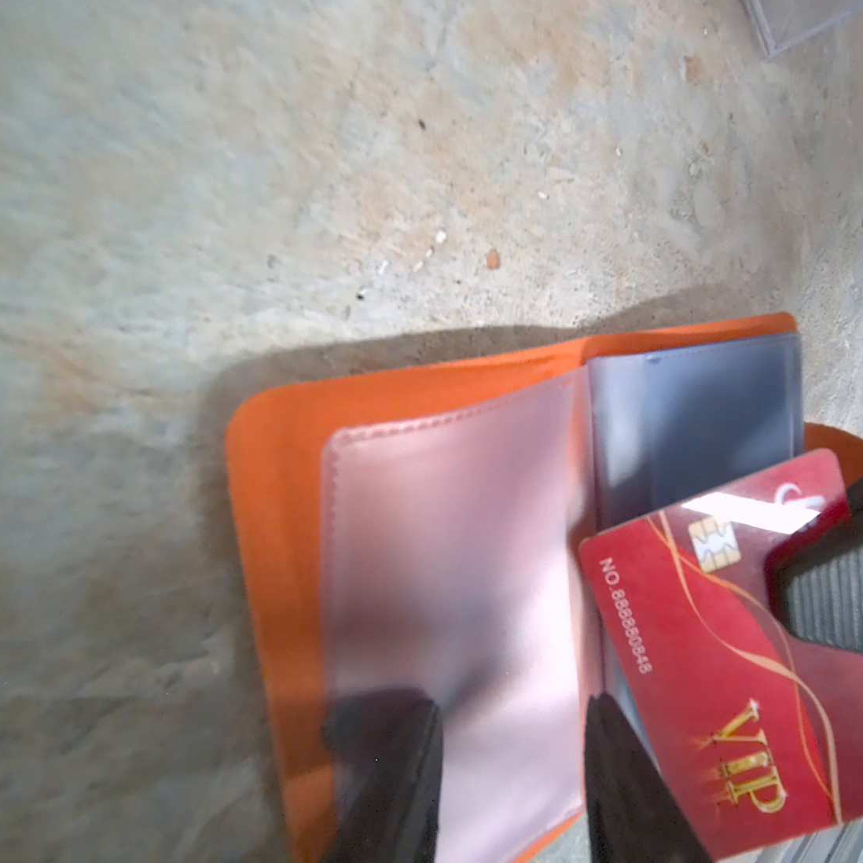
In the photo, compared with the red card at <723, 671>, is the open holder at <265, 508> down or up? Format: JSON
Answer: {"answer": "up"}
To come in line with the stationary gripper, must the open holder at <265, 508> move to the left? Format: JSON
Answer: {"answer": false}
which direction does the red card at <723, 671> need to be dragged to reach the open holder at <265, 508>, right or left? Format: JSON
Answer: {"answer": "left"}
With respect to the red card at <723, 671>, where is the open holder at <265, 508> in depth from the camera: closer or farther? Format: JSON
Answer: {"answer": "closer"}
